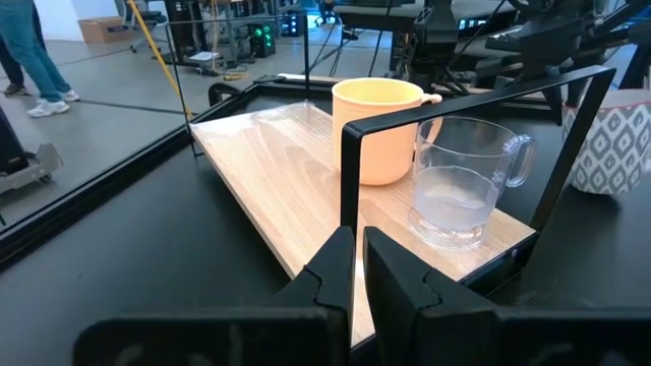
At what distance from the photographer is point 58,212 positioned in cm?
37.1

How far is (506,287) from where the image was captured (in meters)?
0.292

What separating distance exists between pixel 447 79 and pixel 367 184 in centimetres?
45.5

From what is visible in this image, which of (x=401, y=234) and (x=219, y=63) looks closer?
(x=401, y=234)

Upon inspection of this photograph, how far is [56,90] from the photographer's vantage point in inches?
129.57

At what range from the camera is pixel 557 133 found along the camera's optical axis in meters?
0.578

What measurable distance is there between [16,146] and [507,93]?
2.693 m

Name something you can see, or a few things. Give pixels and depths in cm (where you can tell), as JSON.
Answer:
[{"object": "yellow mug", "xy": [378, 160], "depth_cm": 31.7}, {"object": "small glass cup", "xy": [460, 178]}]

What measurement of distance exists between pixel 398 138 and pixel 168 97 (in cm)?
389.9

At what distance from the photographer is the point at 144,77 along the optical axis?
4.283 meters

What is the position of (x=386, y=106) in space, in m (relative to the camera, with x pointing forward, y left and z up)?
(0.284, -0.050, 0.069)

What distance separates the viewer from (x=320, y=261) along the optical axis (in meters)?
0.078

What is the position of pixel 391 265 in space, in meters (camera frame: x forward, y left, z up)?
(0.076, -0.014, -0.018)

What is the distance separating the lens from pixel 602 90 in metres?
0.211

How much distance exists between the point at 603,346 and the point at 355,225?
11.0 cm

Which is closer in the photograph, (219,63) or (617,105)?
(617,105)

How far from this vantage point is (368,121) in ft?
0.414

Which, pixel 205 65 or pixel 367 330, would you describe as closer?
pixel 367 330
